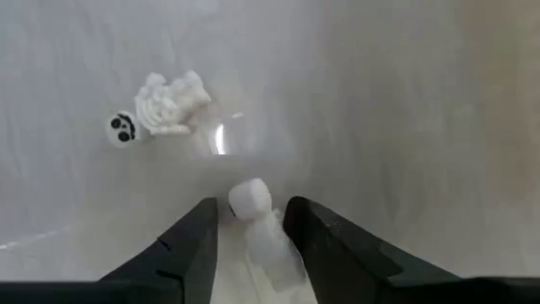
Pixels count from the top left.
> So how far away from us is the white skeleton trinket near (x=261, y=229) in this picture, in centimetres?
10.0
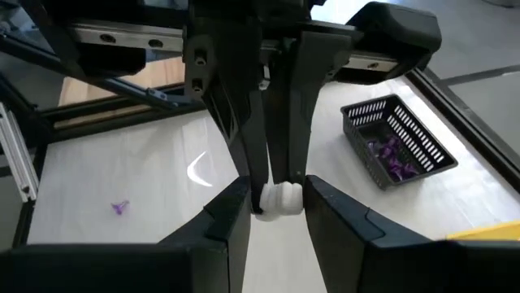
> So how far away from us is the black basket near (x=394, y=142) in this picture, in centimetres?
45.6
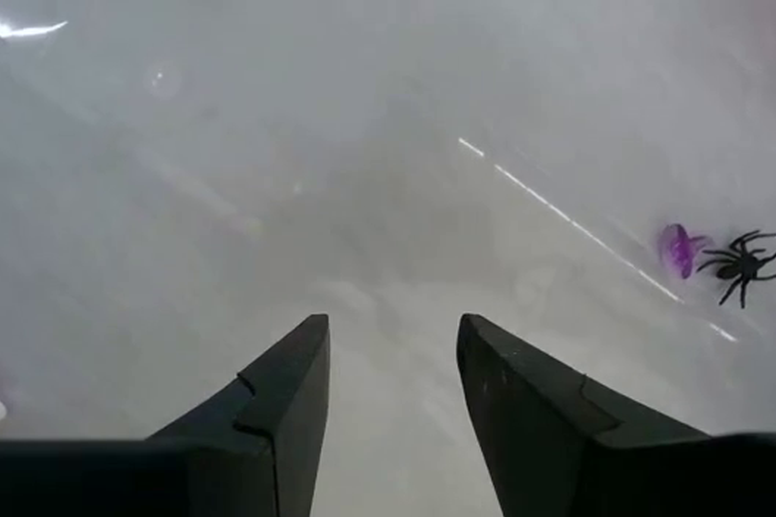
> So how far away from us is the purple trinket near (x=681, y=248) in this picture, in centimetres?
20.6
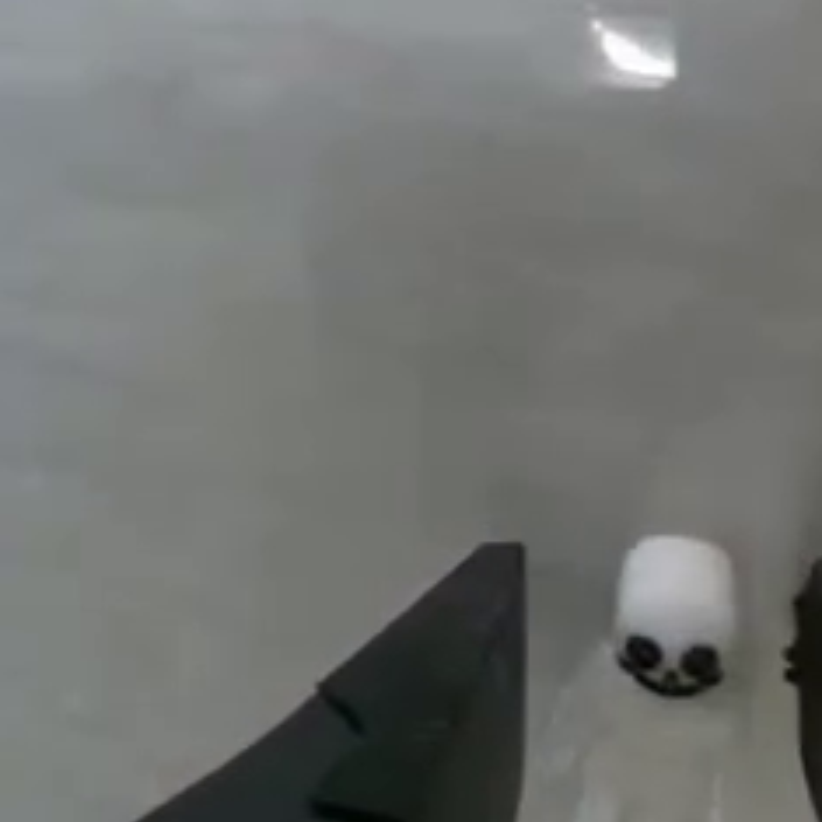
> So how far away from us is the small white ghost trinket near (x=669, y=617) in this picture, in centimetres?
10.3
